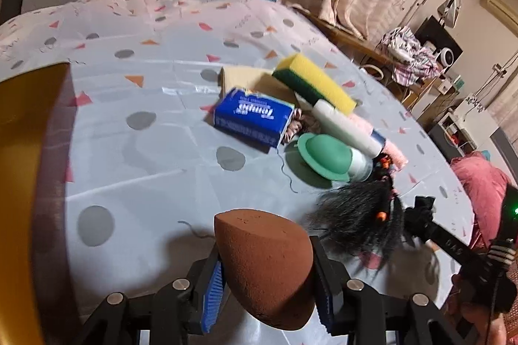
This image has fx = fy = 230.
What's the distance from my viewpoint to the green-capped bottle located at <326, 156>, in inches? It's roughly 9.0 inches from the lens.
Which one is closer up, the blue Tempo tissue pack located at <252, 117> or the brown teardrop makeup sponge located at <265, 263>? The brown teardrop makeup sponge is nearer.
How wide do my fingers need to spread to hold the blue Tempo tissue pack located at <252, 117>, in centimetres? Probably around 7.6 centimetres.
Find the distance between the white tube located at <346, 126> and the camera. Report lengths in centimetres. It's about 24.9 centimetres away.
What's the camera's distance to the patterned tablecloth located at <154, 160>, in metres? 0.175 metres.
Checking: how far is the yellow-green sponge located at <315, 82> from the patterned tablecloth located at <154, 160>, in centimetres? About 19.1 centimetres.
